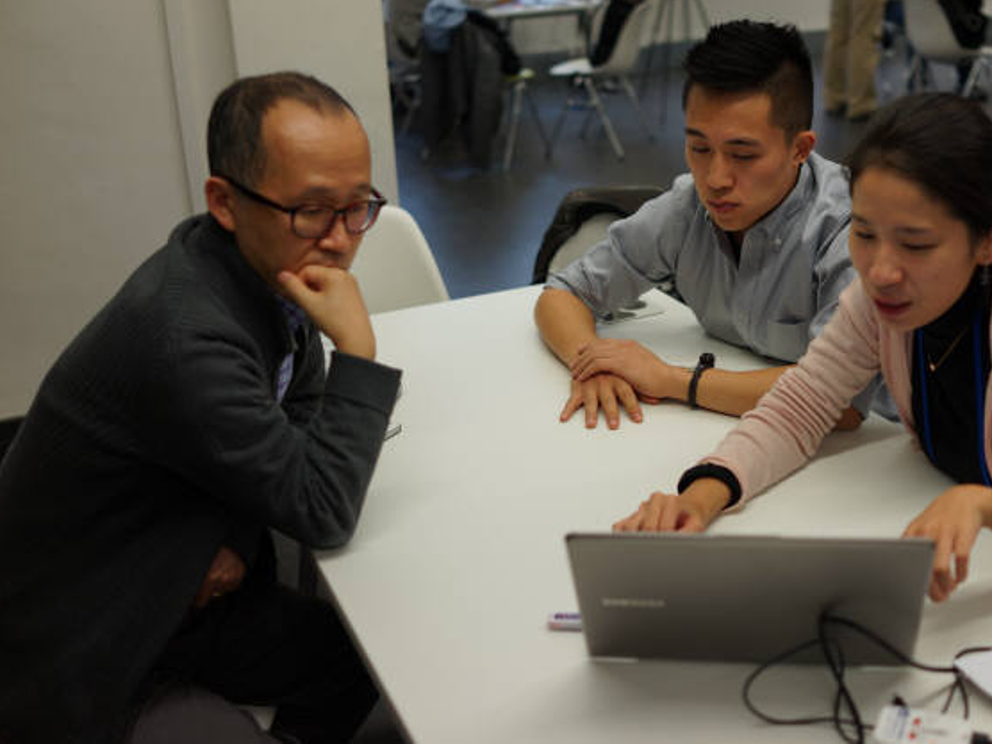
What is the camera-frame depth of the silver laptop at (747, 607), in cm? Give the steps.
Edge pixels: (574, 593), (925, 600)
Actual span parallel to the image plane ≈ 33.2 cm
Apparent span = √((925 - 574)² + (600 - 593)²) = 351 px
Focal length ≈ 1110 px
Depth = focal length · actual span / apparent span = 1110 · 33.2 / 351 = 105.0 cm
